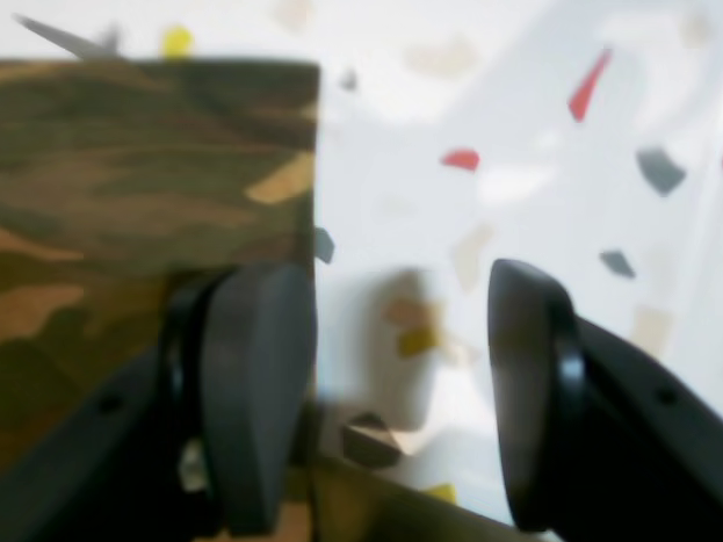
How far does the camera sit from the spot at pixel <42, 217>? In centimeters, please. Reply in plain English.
Looking through the camera, the spot at pixel <42, 217> is about 12.6cm away.
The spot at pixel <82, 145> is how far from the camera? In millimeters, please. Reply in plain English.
Seen from the camera, the spot at pixel <82, 145> lies at a depth of 126mm.
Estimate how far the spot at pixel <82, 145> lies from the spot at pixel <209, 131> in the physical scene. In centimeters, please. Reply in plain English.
The spot at pixel <209, 131> and the spot at pixel <82, 145> are 2.4cm apart.
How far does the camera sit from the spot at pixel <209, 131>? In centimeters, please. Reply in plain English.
Looking through the camera, the spot at pixel <209, 131> is about 13.0cm away.
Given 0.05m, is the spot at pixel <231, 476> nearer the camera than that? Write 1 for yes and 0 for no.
0
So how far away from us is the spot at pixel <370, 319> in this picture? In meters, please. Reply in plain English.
Seen from the camera, the spot at pixel <370, 319> lies at a depth of 0.143m.
